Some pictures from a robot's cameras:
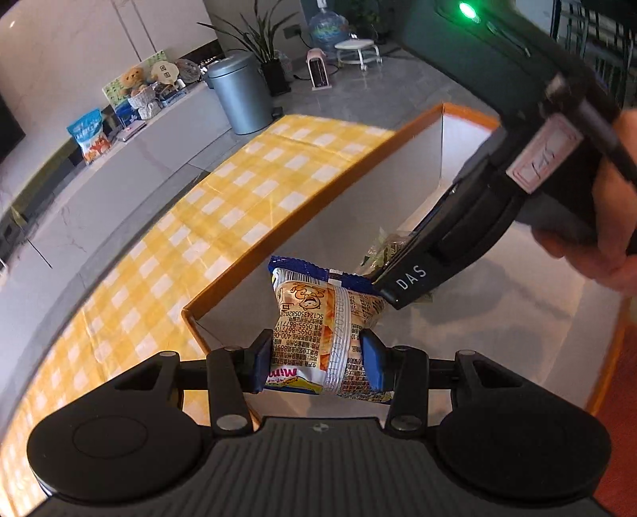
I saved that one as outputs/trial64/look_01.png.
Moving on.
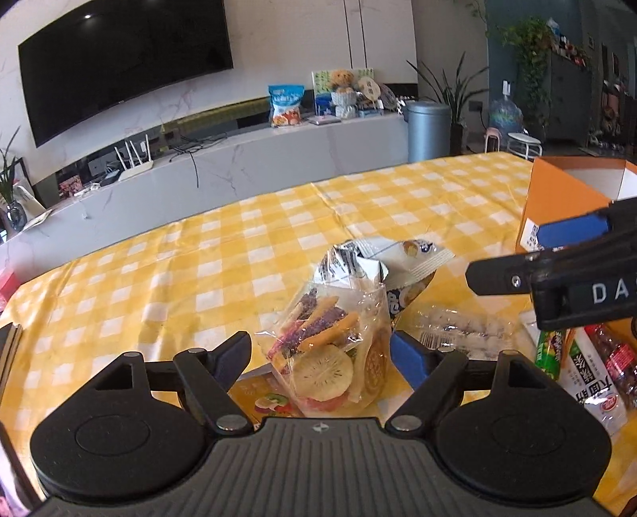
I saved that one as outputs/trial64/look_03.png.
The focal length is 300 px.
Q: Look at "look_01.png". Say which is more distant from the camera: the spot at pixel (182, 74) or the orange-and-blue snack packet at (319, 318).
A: Measured from the camera, the farther of the spot at pixel (182, 74) and the orange-and-blue snack packet at (319, 318) is the spot at pixel (182, 74).
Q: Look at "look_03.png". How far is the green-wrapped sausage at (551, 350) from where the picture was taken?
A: The distance from the camera to the green-wrapped sausage at (551, 350) is 15.7 centimetres.
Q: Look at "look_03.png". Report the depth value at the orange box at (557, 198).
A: The estimated depth of the orange box at (557, 198) from the camera is 21.0 centimetres.
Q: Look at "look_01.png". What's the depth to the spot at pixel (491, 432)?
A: From the lens, the spot at pixel (491, 432) is about 5.0 centimetres away.
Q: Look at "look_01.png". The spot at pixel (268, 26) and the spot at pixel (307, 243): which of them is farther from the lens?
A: Between the spot at pixel (307, 243) and the spot at pixel (268, 26), the one that lies farther from the camera is the spot at pixel (268, 26).
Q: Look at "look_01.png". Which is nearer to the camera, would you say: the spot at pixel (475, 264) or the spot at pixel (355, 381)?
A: Between the spot at pixel (475, 264) and the spot at pixel (355, 381), the lens is nearest to the spot at pixel (355, 381).
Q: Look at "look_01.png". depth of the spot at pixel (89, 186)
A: Looking through the camera, the spot at pixel (89, 186) is about 100.6 centimetres away.
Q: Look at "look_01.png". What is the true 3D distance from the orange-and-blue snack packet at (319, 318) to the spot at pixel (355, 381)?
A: The distance from the orange-and-blue snack packet at (319, 318) to the spot at pixel (355, 381) is 3.4 centimetres.
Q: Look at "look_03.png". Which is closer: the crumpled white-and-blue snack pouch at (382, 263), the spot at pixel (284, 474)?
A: Comparing the crumpled white-and-blue snack pouch at (382, 263) and the spot at pixel (284, 474), the smaller distance from the camera belongs to the spot at pixel (284, 474).
